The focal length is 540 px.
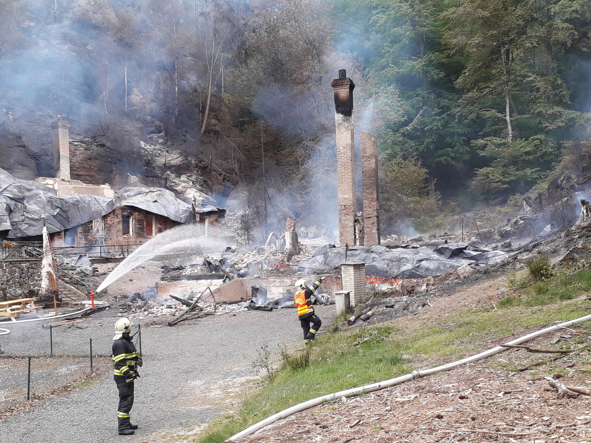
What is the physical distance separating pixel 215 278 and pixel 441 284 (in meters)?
9.77

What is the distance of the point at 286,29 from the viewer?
44.2 meters

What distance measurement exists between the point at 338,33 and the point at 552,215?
27864mm

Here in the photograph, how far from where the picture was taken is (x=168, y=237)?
37373 millimetres

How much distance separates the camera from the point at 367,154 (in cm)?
2552

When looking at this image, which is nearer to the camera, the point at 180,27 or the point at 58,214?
the point at 58,214

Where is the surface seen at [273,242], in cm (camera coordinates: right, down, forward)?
(-146, 140, 3639)

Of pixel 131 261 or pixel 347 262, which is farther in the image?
pixel 131 261

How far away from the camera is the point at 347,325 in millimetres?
11969

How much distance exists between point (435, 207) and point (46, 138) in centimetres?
2777

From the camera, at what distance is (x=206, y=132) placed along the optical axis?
4458 cm

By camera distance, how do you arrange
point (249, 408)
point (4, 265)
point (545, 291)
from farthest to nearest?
1. point (4, 265)
2. point (545, 291)
3. point (249, 408)

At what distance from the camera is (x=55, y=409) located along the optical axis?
7.99 m

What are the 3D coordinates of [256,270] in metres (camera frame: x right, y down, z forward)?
(-1.75, 2.22, 24.37)

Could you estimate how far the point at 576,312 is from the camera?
6703 mm

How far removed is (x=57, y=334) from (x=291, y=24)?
35.0 metres

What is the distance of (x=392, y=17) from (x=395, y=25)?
828 mm

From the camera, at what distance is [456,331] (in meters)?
7.84

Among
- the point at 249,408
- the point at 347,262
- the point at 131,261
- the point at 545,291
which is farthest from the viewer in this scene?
the point at 131,261

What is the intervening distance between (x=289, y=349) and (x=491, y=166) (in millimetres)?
33817

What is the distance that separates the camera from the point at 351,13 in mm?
49216

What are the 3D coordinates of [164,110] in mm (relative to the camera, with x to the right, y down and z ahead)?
(-10761, -9127, 44512)

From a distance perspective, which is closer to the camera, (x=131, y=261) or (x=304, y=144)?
(x=131, y=261)
